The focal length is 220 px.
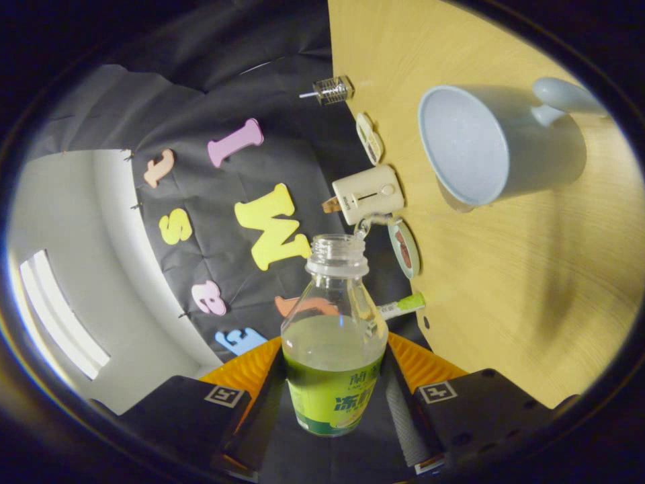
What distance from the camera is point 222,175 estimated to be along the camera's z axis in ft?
2.867

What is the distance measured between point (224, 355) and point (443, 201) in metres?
1.637

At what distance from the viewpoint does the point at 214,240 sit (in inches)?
38.75

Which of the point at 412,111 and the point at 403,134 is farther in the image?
the point at 403,134

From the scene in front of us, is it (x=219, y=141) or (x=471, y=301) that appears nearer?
(x=471, y=301)

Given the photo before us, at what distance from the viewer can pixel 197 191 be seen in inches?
36.46

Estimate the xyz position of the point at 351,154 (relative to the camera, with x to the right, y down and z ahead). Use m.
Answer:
(0.103, -0.377, 0.745)

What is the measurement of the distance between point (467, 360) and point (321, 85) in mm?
988

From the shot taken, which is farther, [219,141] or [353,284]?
[219,141]

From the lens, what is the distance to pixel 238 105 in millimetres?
751

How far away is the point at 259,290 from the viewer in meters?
1.010

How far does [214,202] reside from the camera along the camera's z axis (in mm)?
925

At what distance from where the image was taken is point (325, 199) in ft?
2.673

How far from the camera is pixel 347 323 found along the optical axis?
0.336 ft

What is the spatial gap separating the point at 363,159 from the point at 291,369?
79.2 centimetres

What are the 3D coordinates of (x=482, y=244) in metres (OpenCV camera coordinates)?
(0.232, 0.002, 0.253)

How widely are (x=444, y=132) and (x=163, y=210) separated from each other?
1350 millimetres

